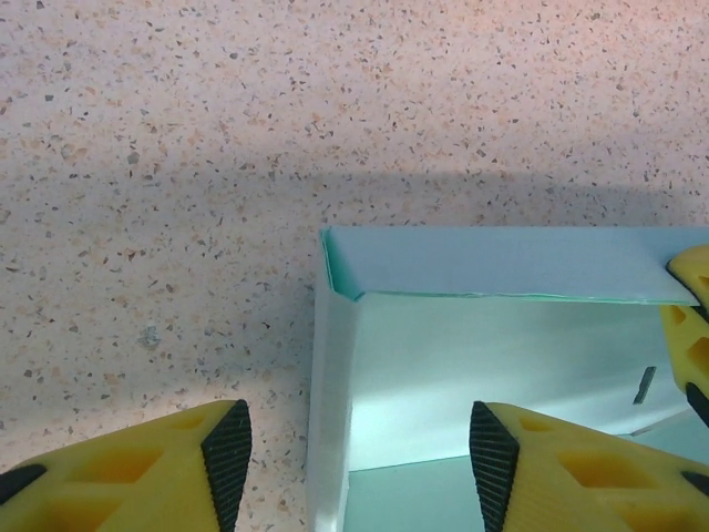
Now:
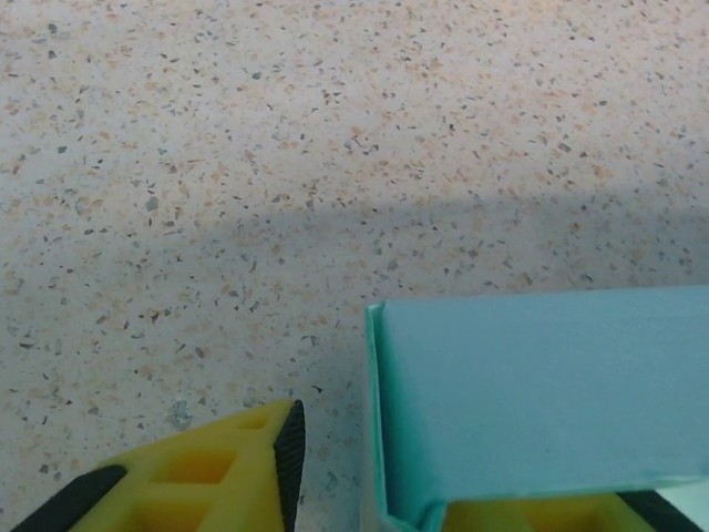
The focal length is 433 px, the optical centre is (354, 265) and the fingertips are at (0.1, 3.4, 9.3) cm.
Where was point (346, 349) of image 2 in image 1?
[291, 296]
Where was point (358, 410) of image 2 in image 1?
[297, 343]
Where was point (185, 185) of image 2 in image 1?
[164, 145]
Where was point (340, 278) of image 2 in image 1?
[292, 238]
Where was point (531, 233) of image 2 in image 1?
[447, 218]
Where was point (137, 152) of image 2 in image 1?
[121, 110]
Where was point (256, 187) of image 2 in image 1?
[226, 155]
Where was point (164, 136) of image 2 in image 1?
[146, 99]
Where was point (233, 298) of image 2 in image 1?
[200, 246]
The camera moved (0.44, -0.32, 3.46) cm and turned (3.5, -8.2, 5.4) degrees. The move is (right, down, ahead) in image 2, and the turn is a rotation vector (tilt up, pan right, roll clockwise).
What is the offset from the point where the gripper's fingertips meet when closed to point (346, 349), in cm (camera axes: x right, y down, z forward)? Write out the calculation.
In image 1: (291, 296)
Lens distortion: small
Without the rotation = (291, 296) rotated by (-3.5, 8.2, -5.4) degrees = (358, 325)
Parallax in y = 325 - 349 = -24 px
Pixels from centre = 325 - 265 = 60 px
Depth = (focal length × move down - pixels from centre × move ahead) / parallax = (433 × (-0.32) - 60 × 3.46) / (-24) = (-138.56 - 207.6) / (-24) = -346.16 / (-24) = 14.4 cm
Right of the camera = (x - centre x) × depth / focal length = (346 - 354) × 14.4 / 433 = -0.3 cm
Down from the camera = (y - centre y) × depth / focal length = (349 - 265) × 14.4 / 433 = 2.8 cm
From the fingertips = (right, down, depth) - fingertips = (-0.3, 2.8, 14.4) - (0.1, 3.4, 9.3) = (-0.4, -0.6, 5.1) cm
If I closed now, would that point be between the fingertips? no
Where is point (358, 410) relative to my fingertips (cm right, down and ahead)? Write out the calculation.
In image 1: (297, 343)
Lens distortion: small
Without the rotation = (297, 343) rotated by (-3.5, 8.2, -5.4) degrees = (368, 372)
Parallax in y = 372 - 410 = -38 px
Pixels from centre = 372 - 265 = 107 px
Depth = (focal length × move down - pixels from centre × move ahead) / parallax = (433 × (-0.32) - 107 × 3.46) / (-38) = (-138.56 - 370.22) / (-38) = -508.78 / (-38) = 13.4 cm
Right of the camera = (x - centre x) × depth / focal length = (358 - 354) × 13.4 / 433 = 0.1 cm
Down from the camera = (y - centre y) × depth / focal length = (410 - 265) × 13.4 / 433 = 4.5 cm
From the fingertips = (right, down, depth) - fingertips = (0.1, 4.5, 13.4) - (0.1, 3.4, 9.3) = (0.0, 1.1, 4.1) cm
If I closed now, would that point be between the fingertips? no
